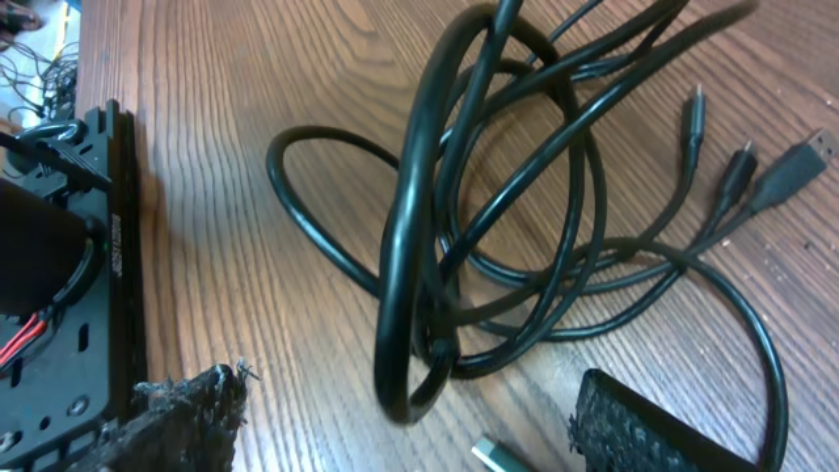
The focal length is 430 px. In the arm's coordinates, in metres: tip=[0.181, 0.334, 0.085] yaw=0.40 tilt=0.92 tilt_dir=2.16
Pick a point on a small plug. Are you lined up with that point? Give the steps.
Small plug: pixel (800, 165)
Spot straight below the gripper: (415, 389)
Offset right in the image ≈ 0.145 m
Offset up in the image ≈ 0.095 m
Image right, in the arm's axes = (cos(yaw), sin(yaw)) = (cos(0.40), sin(0.40)) = (0.921, 0.389)
Image up, in the arm's axes = (-sin(yaw), cos(yaw)) = (-0.389, 0.921)
Move = offset right × image right + offset up × image up = 0.145 × (0.921, 0.389) + 0.095 × (-0.389, 0.921) = (0.097, 0.144) m
Goal = tip + move = (0.181, 0.334) + (0.097, 0.144) = (0.278, 0.478) m
Length of the move = √(0.097² + 0.144²) = 0.174 m
Lined up (within 0.02 m)? 0.174 ≥ 0.02, so no
